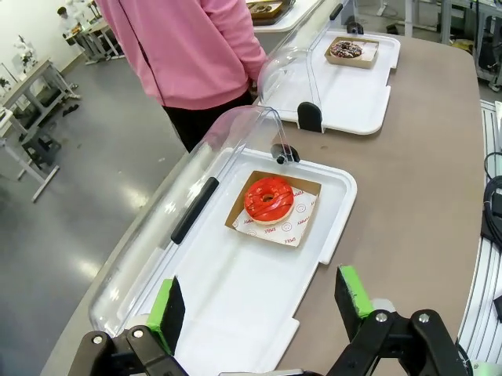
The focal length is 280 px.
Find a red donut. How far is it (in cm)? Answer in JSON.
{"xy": [269, 199], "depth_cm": 51.7}
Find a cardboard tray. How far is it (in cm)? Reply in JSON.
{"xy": [361, 62], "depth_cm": 68.0}
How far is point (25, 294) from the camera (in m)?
1.771
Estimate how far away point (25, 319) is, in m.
1.631
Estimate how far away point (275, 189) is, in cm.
51.0
